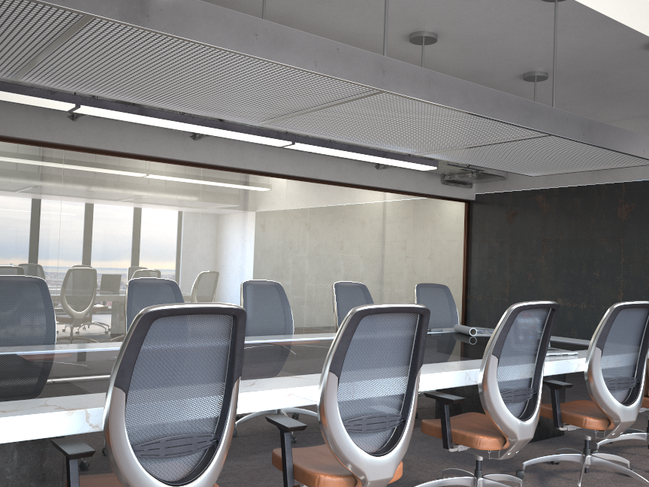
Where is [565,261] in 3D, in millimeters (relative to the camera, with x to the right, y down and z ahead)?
(3368, 247, 9230)

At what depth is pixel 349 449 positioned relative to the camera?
8.61 feet

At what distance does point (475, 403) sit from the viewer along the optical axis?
5005 mm

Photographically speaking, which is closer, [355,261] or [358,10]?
[358,10]

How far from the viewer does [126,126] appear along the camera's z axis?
7.18 metres

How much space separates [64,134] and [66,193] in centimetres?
61

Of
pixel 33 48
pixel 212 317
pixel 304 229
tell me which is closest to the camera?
pixel 212 317

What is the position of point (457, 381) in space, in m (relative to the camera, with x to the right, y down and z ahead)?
(0.73, 0.76, 3.63)

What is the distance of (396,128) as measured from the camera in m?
4.83

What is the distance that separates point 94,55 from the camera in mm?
3371

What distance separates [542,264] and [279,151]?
4153mm

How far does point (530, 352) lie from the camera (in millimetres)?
3569

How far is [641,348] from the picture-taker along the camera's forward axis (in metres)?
4.03

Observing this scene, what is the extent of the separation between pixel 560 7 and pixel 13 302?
14.7 ft

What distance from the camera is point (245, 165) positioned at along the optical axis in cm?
806

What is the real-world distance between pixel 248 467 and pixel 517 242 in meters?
6.70

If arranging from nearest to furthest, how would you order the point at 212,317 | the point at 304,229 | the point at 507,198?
the point at 212,317 < the point at 304,229 < the point at 507,198

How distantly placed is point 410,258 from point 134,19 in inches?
293

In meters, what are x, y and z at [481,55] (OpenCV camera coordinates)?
(1.49, -1.79, 6.27)

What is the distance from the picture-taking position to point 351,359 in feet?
8.84

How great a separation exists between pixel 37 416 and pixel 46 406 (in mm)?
118

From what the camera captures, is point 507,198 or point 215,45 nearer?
point 215,45

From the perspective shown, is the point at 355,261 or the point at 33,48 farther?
the point at 355,261
